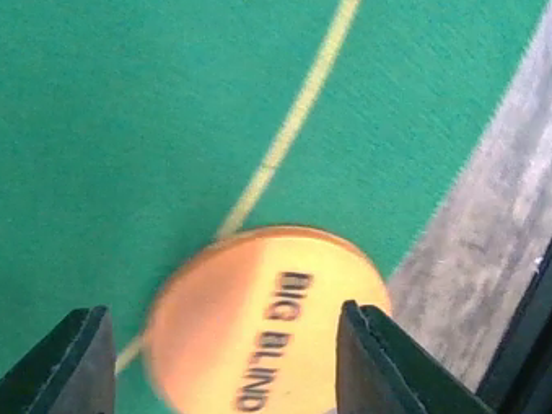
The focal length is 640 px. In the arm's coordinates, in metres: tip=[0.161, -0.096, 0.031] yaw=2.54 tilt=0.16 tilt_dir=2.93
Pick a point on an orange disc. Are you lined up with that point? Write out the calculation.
Orange disc: at (240, 336)
Where the gripper would land: (205, 250)
Offset right in the image ≈ 0.006 m
Offset up in the image ≈ -0.020 m
Image right, in the arm's axes = (cos(yaw), sin(yaw)) = (cos(2.54), sin(2.54)) = (-0.824, 0.566)
Image up, in the arm's axes = (-sin(yaw), cos(yaw)) = (-0.566, -0.824)
Move = offset right × image right + offset up × image up = 0.006 × (-0.824, 0.566) + (-0.020) × (-0.566, -0.824) = (0.006, 0.020) m
New position = tip + move = (0.161, -0.096) + (0.006, 0.020) = (0.167, -0.076) m
Distance to move = √(0.006² + 0.020²) = 0.021 m
Lined up (within 0.02 m)? 0.021 ≥ 0.02, so no
